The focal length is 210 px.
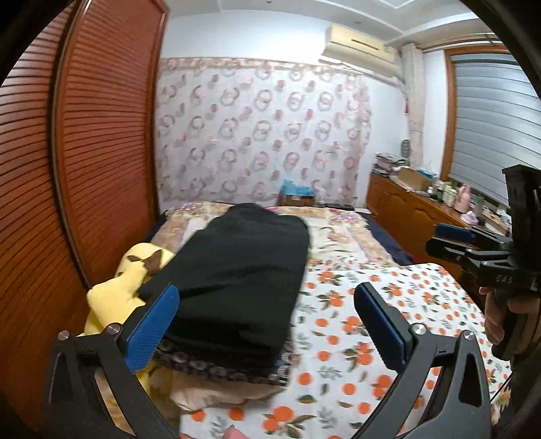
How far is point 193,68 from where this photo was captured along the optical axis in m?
1.56

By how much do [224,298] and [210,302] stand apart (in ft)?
0.05

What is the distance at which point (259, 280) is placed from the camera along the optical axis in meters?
0.22

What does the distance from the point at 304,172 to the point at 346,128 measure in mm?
685

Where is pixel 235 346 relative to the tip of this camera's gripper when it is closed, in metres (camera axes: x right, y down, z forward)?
(-0.028, 0.076, 0.045)

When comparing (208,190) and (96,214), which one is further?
(208,190)

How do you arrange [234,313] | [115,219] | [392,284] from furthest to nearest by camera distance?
[115,219]
[392,284]
[234,313]

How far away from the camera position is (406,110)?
5.785 ft

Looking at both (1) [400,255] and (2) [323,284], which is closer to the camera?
(2) [323,284]

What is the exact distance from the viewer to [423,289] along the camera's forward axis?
0.40 metres

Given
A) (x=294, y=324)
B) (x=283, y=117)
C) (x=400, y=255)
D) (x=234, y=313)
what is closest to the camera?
(x=234, y=313)

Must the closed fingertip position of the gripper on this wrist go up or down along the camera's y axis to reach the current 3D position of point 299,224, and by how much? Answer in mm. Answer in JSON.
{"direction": "up", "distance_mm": 43}

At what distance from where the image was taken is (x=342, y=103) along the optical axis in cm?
182.4

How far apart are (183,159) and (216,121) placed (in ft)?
1.69

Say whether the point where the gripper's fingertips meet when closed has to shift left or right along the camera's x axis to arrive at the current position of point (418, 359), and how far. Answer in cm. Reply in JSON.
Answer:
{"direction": "right", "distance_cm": 5.3}

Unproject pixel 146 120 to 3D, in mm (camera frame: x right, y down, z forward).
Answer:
(-679, -621, 948)

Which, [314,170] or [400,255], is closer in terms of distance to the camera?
[400,255]

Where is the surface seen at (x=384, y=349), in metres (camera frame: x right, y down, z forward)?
(0.053, 0.053, 0.071)

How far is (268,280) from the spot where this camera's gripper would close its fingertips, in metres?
0.09

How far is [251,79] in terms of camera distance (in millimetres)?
1690

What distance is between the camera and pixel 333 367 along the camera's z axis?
0.25 metres

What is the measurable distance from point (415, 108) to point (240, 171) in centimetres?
204.3

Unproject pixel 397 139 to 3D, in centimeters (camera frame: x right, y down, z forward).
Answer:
(156.1, -106.9, 198.0)

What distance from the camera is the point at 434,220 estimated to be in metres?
1.26

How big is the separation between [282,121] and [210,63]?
0.97 m

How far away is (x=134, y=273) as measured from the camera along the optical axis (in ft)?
1.40

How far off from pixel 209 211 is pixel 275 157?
41.45 inches
